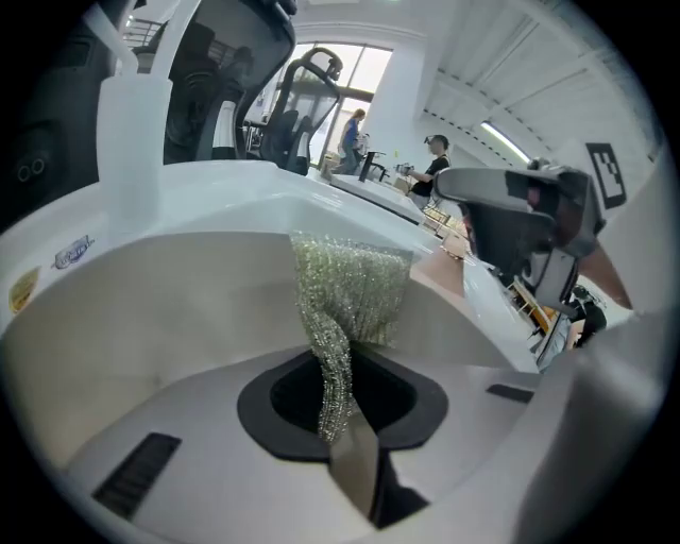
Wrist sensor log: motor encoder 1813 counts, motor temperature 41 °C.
Find the distance between the spot at [425, 204] and the camera. I need it in cm. Leave out the unit. Answer: 167.2
what's the gap in depth from the point near [356, 288] to the spot at [367, 200]
I need it in cm. Leave out the unit. Answer: 50.0
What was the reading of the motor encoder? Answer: The motor encoder read 1813 counts.
Find the depth of the spot at [354, 219]. I need it in cm. Leave out the unit. Answer: 23.1
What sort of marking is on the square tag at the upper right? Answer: It has a blocky black-and-white pattern.
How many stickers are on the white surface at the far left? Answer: There are two stickers.
Could you check if the spot at [265, 325] is closer to the camera than 6cm? Return a boolean. Answer: False
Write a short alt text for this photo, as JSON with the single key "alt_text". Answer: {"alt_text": "Fisheye view from a robot's gripper holding a glittery cloth, with people working in a bright room behind."}
